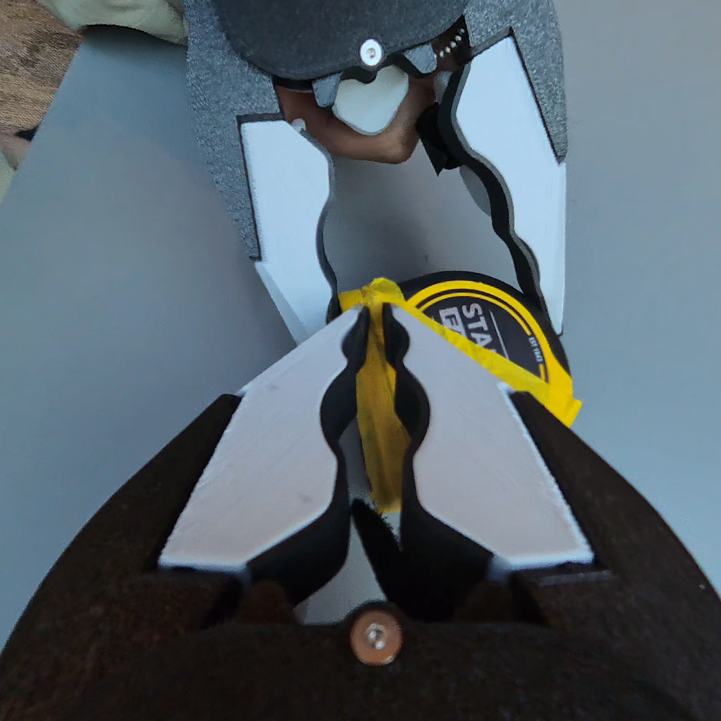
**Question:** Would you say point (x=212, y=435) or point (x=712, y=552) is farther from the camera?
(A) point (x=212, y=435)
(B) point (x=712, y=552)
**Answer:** (B) point (x=712, y=552)

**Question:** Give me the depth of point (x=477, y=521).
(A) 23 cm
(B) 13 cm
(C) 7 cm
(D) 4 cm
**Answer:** (C) 7 cm

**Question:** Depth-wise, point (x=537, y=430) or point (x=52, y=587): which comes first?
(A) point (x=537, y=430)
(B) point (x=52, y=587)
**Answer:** (B) point (x=52, y=587)

